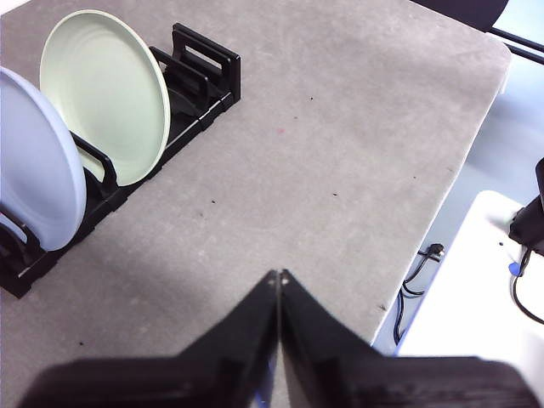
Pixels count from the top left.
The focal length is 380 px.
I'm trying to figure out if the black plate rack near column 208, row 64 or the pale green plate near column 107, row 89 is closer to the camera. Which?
The pale green plate is closer.
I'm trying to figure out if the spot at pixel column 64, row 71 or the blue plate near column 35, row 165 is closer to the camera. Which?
The blue plate near column 35, row 165 is closer.
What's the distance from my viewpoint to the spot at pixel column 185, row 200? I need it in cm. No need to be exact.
Estimated at 50 cm.
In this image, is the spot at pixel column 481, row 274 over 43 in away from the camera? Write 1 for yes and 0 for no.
0
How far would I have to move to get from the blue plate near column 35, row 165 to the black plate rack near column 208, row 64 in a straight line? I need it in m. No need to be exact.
About 0.29 m.
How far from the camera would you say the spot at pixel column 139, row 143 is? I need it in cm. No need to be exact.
47 cm.
